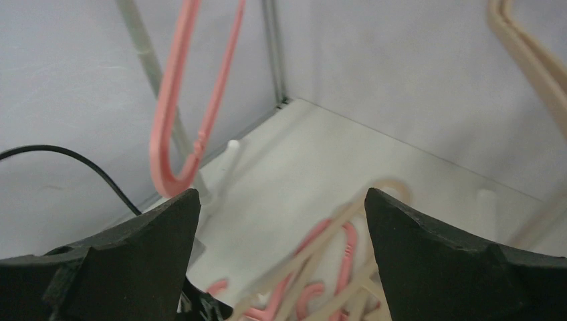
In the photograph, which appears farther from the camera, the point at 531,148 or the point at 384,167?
the point at 384,167

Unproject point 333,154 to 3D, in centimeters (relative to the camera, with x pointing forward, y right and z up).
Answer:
(69.5, 11.6, 1.4)

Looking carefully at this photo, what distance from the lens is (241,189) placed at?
64.8cm

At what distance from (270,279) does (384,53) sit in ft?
1.661

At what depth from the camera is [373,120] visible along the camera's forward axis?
734 mm

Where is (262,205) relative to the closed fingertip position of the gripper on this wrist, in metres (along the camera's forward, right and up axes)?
(0.462, -0.048, -0.078)

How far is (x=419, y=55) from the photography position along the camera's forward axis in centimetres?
55.8

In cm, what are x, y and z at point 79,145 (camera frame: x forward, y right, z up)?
(55.5, -40.1, 2.9)

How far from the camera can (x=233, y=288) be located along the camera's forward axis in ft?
1.622

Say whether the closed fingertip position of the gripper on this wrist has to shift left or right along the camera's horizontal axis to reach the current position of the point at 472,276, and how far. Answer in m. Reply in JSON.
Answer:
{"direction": "right", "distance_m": 0.044}

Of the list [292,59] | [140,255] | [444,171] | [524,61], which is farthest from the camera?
[292,59]

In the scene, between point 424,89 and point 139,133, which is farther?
point 139,133

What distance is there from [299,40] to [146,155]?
47.8cm

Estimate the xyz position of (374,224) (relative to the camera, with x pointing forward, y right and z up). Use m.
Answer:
(0.135, 0.041, -0.030)

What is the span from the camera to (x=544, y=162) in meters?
0.514

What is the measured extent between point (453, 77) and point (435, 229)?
0.551 m

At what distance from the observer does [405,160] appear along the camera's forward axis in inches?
25.91

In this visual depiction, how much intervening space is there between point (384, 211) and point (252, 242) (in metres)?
0.465

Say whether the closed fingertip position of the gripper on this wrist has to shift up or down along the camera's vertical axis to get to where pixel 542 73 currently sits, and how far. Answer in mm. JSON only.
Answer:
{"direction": "up", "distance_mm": 98}

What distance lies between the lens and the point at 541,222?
0.325 meters

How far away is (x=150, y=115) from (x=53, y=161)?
198 millimetres

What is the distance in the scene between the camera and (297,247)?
0.536 meters

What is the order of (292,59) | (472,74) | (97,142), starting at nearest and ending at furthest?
1. (472,74)
2. (97,142)
3. (292,59)

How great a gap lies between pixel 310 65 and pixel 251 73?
6.49 inches

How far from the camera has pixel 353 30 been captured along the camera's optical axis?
2.062ft

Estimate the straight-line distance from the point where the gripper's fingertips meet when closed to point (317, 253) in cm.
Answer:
40.5

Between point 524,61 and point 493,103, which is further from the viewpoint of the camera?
point 493,103
